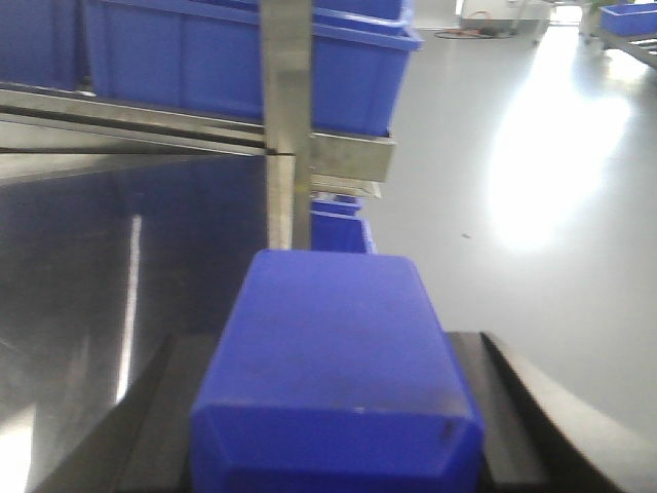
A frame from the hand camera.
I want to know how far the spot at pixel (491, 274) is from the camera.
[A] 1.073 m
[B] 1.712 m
[B]
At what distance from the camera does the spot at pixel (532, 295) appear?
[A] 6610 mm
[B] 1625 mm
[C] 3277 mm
[B]
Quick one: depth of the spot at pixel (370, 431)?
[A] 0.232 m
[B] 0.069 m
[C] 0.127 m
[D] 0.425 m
[B]
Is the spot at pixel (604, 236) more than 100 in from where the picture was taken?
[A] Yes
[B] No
[B]
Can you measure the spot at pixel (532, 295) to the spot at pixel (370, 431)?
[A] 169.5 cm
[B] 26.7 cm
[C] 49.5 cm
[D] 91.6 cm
[A]
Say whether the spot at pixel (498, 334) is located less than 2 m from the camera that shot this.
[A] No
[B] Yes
[B]
